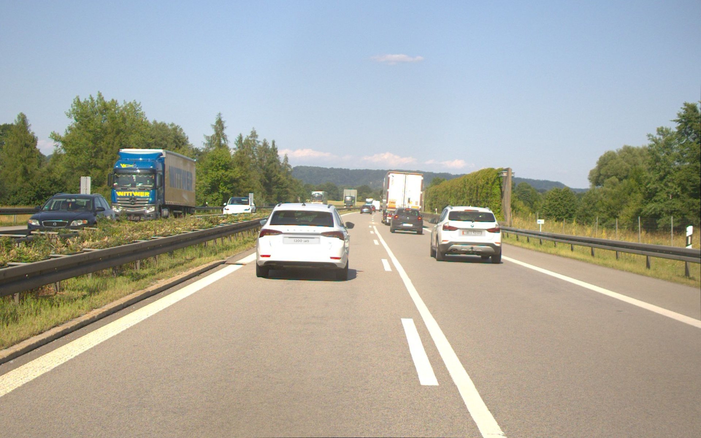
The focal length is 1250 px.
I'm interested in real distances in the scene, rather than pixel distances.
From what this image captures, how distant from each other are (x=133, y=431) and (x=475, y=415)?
2.43 m

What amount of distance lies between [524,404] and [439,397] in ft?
2.29

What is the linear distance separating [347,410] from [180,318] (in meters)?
6.83

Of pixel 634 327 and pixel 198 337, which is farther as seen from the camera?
pixel 634 327

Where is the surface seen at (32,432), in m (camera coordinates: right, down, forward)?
(-2.03, 1.39, 8.03)

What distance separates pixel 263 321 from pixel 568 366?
478 centimetres

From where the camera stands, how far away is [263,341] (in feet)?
43.6

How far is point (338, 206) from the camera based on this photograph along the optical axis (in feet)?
72.6

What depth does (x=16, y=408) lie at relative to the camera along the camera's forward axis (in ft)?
29.3

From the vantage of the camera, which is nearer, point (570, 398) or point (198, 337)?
point (570, 398)

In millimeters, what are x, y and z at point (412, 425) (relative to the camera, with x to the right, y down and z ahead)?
(436, 1424, 8494)

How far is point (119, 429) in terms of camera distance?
820 centimetres

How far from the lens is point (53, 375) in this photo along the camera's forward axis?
10599 mm

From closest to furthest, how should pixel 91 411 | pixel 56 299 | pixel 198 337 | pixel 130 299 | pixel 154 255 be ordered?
pixel 91 411 → pixel 198 337 → pixel 56 299 → pixel 130 299 → pixel 154 255

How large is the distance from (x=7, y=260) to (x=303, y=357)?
14.6ft

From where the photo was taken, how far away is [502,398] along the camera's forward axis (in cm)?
971

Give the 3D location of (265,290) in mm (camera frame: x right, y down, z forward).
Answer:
(-1344, 1241, 20492)

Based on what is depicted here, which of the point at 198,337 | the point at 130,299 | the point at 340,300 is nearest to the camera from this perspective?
the point at 198,337

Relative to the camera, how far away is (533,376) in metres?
11.0

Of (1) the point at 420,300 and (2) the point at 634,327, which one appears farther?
(1) the point at 420,300

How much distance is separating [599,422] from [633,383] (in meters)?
2.01

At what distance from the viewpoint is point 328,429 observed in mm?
8301

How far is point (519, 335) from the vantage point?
47.3ft
